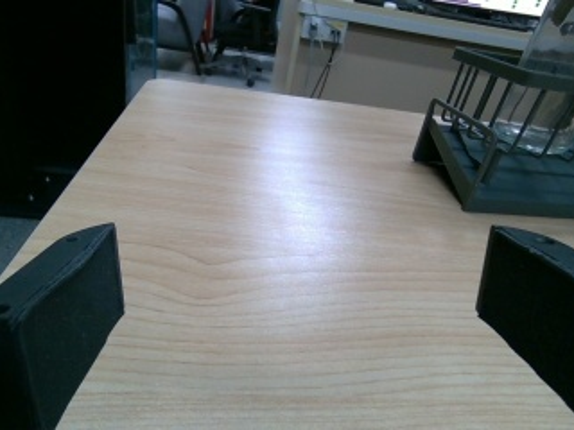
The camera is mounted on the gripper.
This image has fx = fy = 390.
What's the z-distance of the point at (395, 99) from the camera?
Somewhere near 167.4 cm.
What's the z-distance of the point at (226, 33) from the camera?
Somewhere near 317.4 cm.
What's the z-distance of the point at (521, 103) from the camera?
Somewhere near 29.2 cm.
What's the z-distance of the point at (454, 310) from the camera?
Somewhere near 20.3 cm.
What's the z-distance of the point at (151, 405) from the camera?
Somewhere near 13.1 cm.
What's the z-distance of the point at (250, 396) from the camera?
Somewhere near 14.1 cm.
